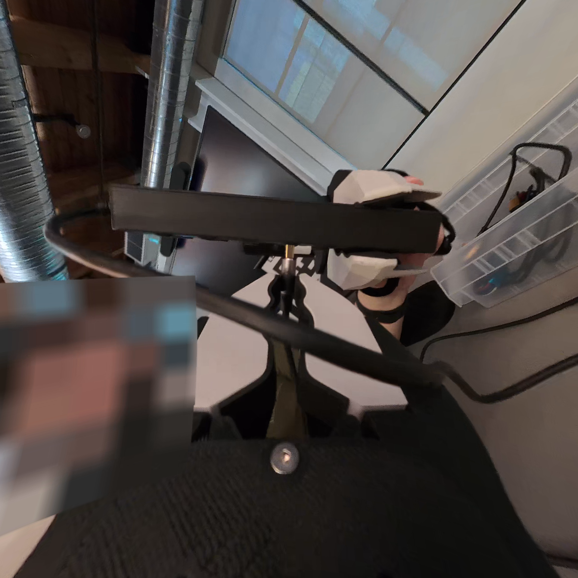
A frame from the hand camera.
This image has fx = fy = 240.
**What depth does the camera see the spot at pixel (72, 50) at?**
1.80 m

**Depth of the plug located at (288, 265) from the viewer?**
0.13 m

**Are the camera and the spot at pixel (305, 199) separated by more than 3 m?**
no

**Distance of the hub located at (265, 219) relative to the plug located at (288, 265)?**
0.03 m

**What's the range from the camera to the hub located at (265, 219)?**
0.12 m

**The spot at pixel (292, 58) — depth?**
2.32 m

